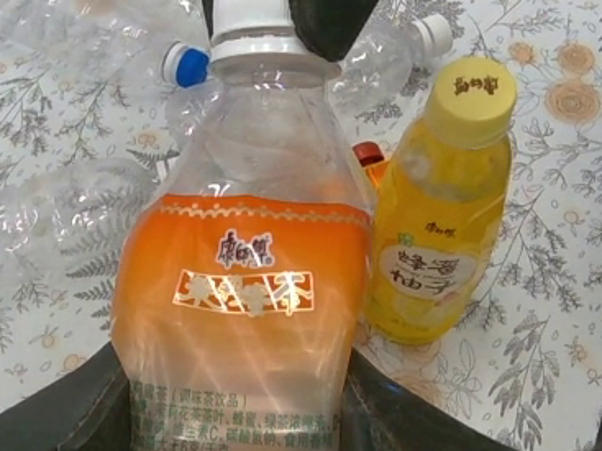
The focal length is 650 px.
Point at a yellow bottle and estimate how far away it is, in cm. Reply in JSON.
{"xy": [443, 225], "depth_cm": 27.7}
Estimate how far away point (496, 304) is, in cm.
41.8
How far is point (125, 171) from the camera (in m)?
0.49
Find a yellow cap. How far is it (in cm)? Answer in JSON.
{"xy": [473, 91], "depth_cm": 22.9}
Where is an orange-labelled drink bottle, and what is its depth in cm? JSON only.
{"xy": [246, 332], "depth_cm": 10.4}
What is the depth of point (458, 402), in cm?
39.6
